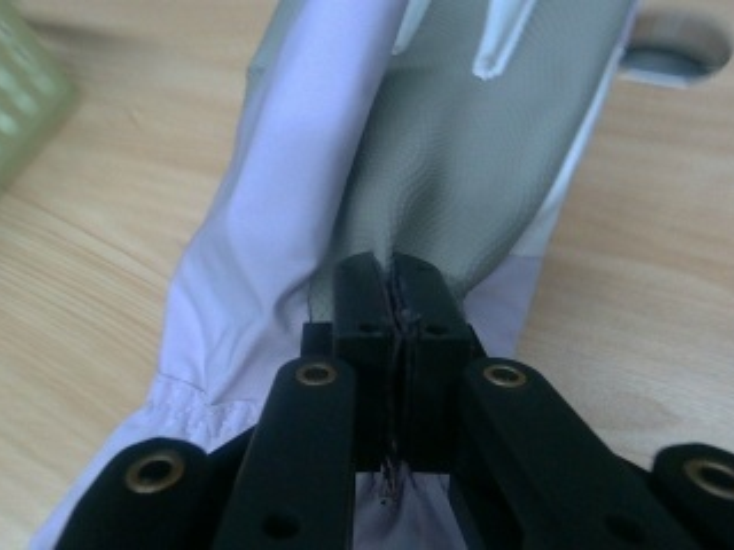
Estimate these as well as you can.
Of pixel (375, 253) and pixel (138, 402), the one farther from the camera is pixel (138, 402).
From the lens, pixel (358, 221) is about 119 mm away.
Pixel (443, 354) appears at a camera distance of 77 mm.
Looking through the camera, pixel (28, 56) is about 236 mm away.
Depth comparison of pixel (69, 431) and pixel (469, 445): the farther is pixel (69, 431).
